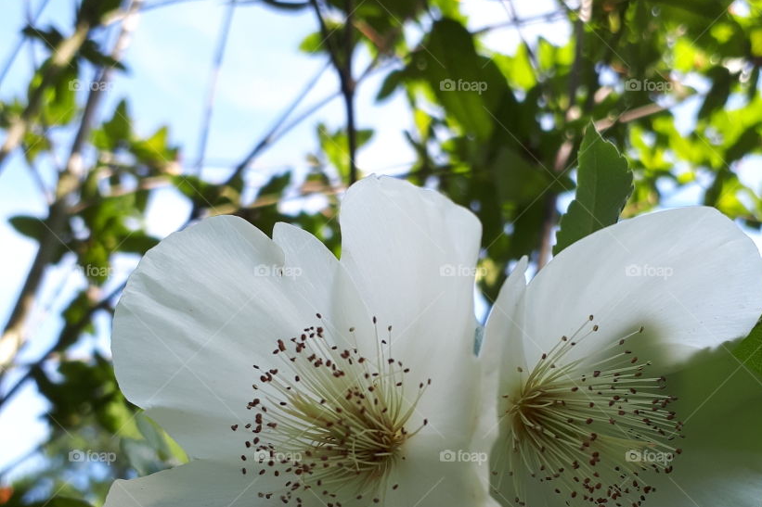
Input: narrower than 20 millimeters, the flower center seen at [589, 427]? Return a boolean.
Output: False
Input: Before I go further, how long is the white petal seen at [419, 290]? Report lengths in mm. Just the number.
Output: 43
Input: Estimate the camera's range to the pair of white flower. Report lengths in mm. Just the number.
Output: 195
